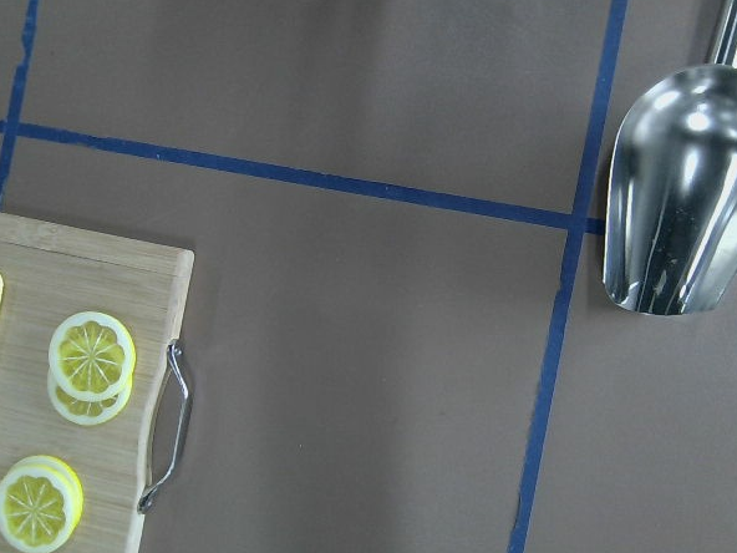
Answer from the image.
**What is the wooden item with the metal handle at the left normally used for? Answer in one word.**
Serving

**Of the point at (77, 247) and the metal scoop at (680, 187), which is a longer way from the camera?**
The point at (77, 247) is farther.

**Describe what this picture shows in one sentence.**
A grey surface marked with blue lines has a shiny metal scoop on the right and a wooden tray with lemon slices on the left.

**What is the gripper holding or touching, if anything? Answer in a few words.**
No gripper is clearly visible.

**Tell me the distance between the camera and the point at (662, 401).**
I'd say 0.366 m.

